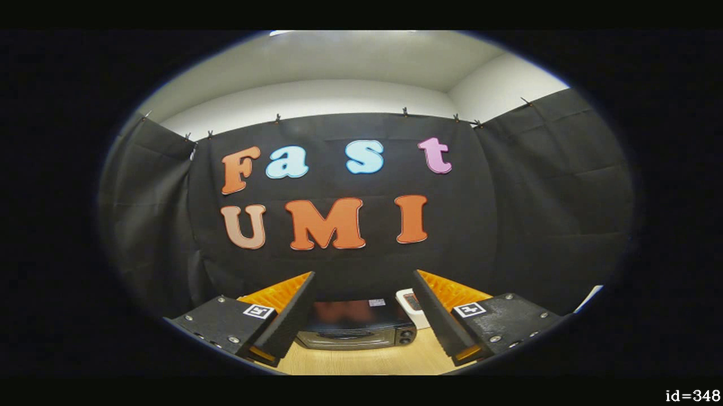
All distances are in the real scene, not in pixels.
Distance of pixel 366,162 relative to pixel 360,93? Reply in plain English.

I get 1.691 m.

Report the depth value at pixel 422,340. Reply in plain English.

It's 0.486 m away.

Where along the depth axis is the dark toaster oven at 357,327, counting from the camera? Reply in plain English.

That's 0.476 m.

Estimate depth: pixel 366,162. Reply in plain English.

0.992 m from the camera.

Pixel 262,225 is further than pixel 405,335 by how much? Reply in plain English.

It's 0.454 m deeper.

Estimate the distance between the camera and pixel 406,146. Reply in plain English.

About 1.030 m from the camera.

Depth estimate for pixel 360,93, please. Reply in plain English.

The camera is 1.917 m from pixel 360,93.

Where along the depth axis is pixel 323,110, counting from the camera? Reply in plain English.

1.797 m from the camera.

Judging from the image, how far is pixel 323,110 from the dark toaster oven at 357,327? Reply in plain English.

It comes to 2.250 m.

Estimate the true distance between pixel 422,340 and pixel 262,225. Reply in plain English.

Best guess: 0.988 m.

